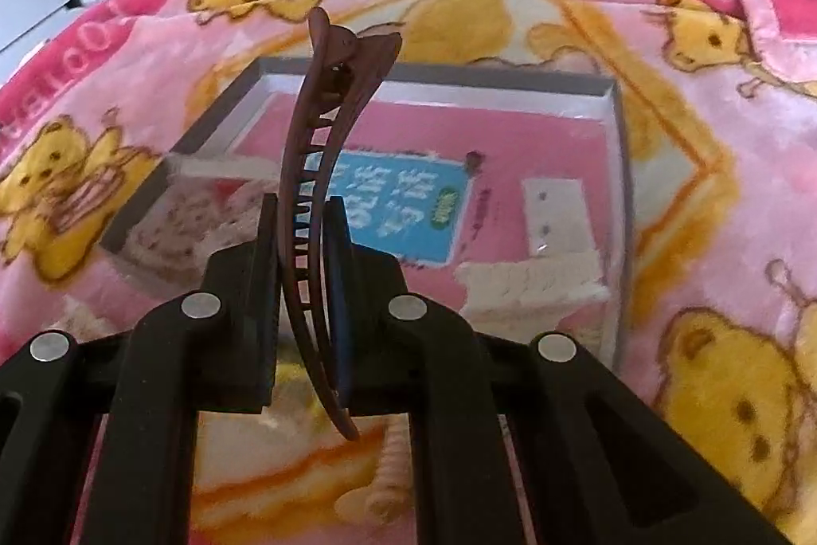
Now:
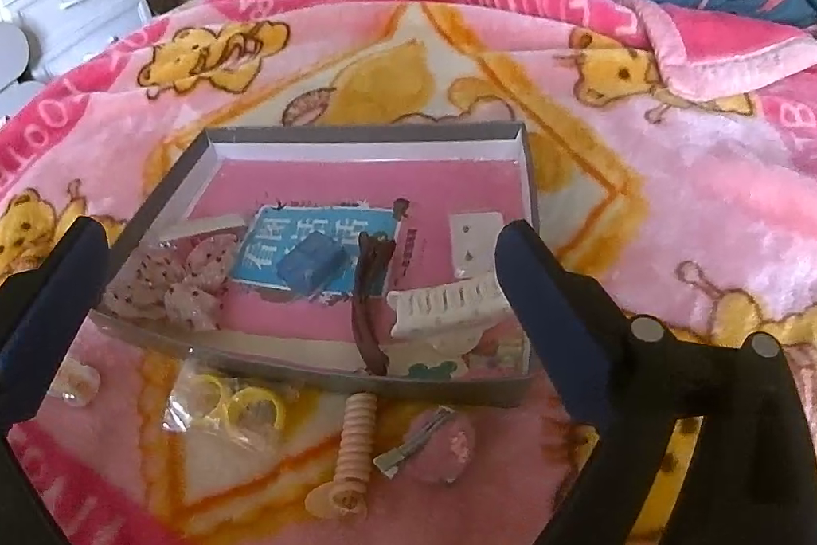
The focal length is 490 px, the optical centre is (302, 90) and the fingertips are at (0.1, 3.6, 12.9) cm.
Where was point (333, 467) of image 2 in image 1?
[372, 468]
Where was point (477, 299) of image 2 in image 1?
[563, 284]
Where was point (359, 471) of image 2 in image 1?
[401, 478]
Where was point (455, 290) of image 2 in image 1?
[538, 269]
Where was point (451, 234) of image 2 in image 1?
[526, 200]
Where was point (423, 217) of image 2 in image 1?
[498, 176]
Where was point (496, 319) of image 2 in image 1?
[577, 308]
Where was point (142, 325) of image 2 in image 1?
[166, 277]
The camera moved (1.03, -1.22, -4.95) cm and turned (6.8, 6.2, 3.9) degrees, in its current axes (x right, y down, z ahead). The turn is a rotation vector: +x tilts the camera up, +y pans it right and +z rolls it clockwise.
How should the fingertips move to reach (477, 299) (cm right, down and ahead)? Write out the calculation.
Match in image 1: (563, 284)
Lens distortion: too large to triangulate
Depth by eye ≈ 24.7 cm
Right of the camera ≈ 9.9 cm
Down from the camera ≈ 11.9 cm
Offset = (right, down, depth) - fingertips = (9.9, 11.9, 24.7) - (0.1, 3.6, 12.9) = (9.8, 8.3, 11.8) cm
Between the fingers? no
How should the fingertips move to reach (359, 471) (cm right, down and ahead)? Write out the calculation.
Match in image 1: (401, 478)
Lens distortion: large, but it has little effect on this depth
Without the rotation = (401, 478) rotated by (-6.8, -6.2, -3.9) degrees = (385, 567)
Parallax in y = 567 - 471 = 96 px
Pixels from centre = 567 - 90 = 477 px
Depth = (focal length · move down - pixels from centre · move ahead) / parallax = (490 · (-1.22) - 477 · (-4.95)) / 96 = (-597.8 - (-2361.15)) / 96 = 1763.35 / 96 = 18.4 cm
Right of the camera ≈ 2.8 cm
Down from the camera ≈ 18.6 cm
Offset = (right, down, depth) - fingertips = (2.8, 18.6, 18.4) - (0.1, 3.6, 12.9) = (2.7, 15.0, 5.5) cm
Between the fingers? no
